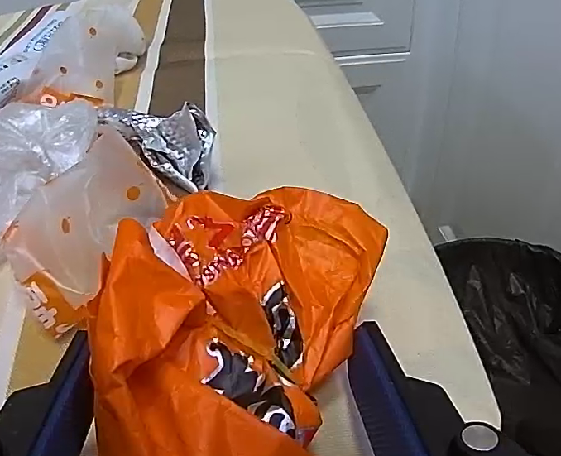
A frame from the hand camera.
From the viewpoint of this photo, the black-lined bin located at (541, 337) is 48 centimetres away.
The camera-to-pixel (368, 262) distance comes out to 12 centimetres.
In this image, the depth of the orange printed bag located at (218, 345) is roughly 10 centimetres.
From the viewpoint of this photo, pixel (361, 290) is 12 centimetres away.
